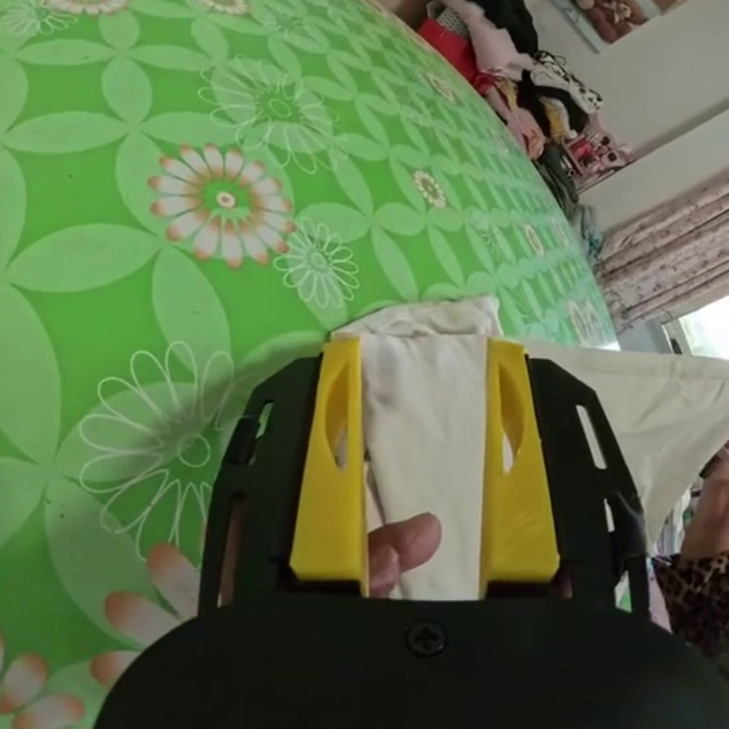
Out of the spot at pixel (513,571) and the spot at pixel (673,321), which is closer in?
The spot at pixel (513,571)
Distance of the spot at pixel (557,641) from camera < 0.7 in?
No
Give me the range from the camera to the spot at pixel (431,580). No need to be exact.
Around 8 in
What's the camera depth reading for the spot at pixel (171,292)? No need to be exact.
Around 6 in
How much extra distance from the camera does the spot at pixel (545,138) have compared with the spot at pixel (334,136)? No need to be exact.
Around 47 in
